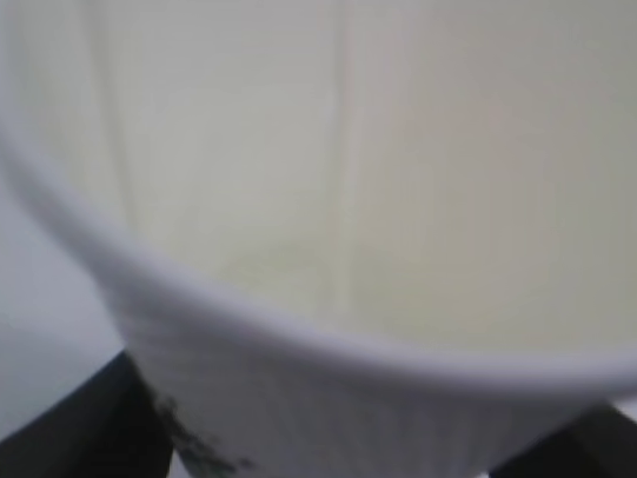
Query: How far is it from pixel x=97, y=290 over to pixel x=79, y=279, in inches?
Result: 0.5
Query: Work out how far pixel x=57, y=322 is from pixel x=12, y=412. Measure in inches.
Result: 1.5
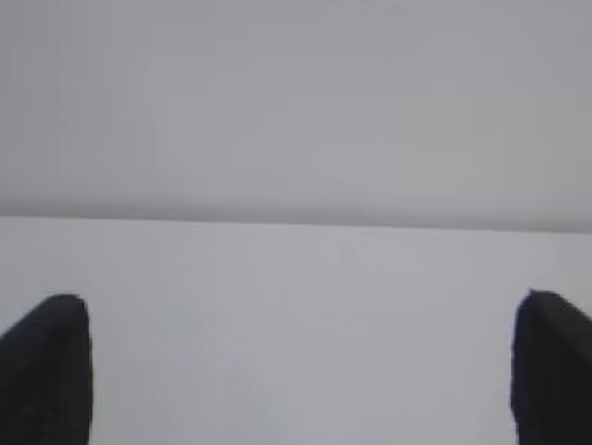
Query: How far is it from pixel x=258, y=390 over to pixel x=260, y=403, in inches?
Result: 0.5
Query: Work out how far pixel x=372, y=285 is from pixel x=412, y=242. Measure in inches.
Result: 2.9
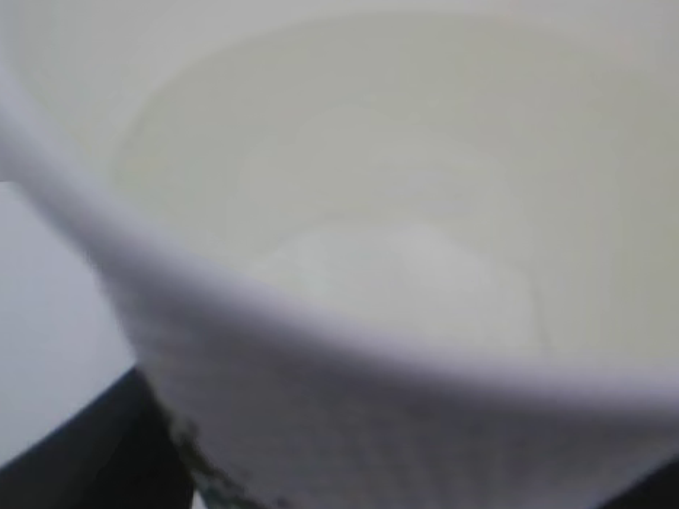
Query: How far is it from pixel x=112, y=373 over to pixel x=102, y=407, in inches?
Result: 7.0
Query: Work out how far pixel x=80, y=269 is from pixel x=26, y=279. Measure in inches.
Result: 0.8
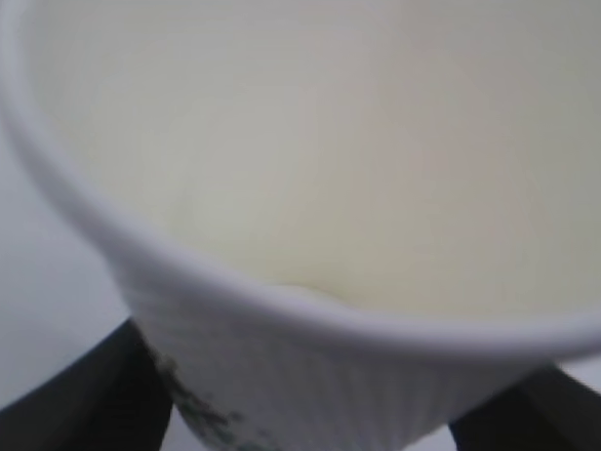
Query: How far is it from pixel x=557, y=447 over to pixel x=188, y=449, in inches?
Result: 6.4
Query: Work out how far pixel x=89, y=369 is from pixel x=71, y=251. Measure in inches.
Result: 8.4
